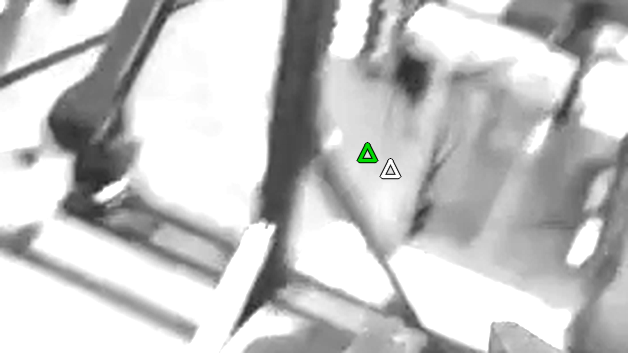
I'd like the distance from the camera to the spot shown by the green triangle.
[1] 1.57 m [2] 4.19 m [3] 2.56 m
3
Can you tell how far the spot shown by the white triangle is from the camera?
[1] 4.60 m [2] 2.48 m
2
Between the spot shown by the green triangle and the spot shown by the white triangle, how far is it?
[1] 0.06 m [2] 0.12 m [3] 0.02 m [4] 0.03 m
2
